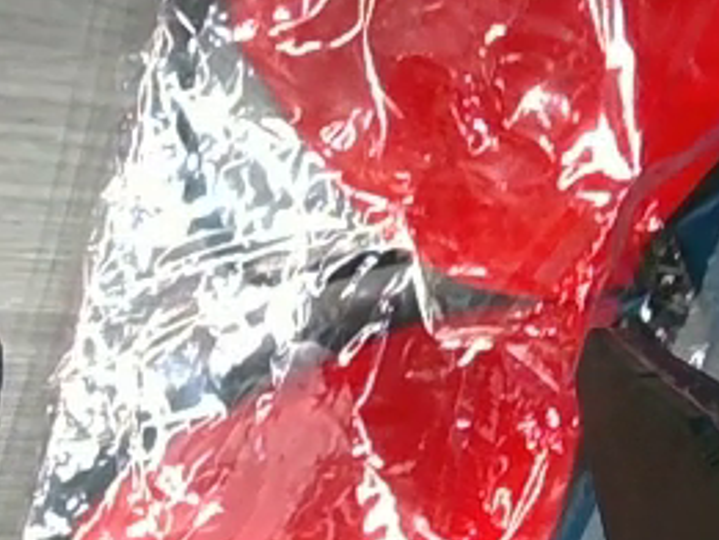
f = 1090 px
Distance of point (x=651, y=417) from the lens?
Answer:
12.1 cm
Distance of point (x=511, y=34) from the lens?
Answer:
20.4 cm
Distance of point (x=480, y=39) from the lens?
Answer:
20.3 cm
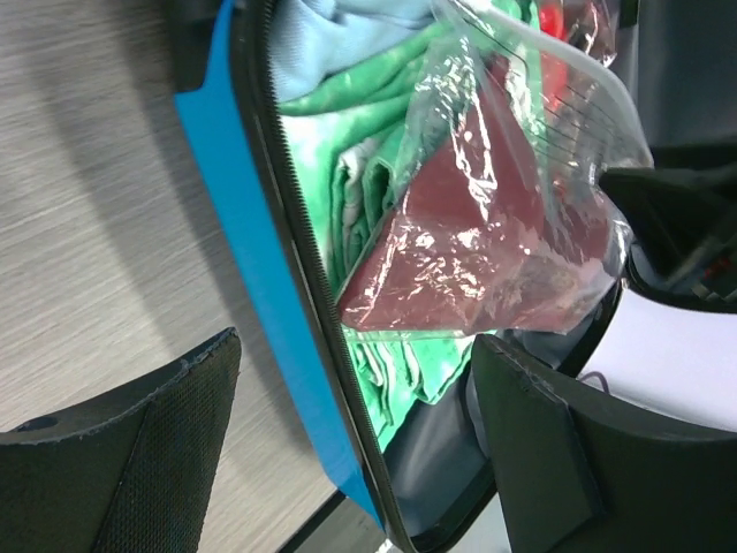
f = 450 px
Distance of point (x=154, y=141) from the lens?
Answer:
25.4 cm
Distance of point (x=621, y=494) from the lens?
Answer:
6.5 cm
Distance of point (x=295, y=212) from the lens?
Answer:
18.9 cm
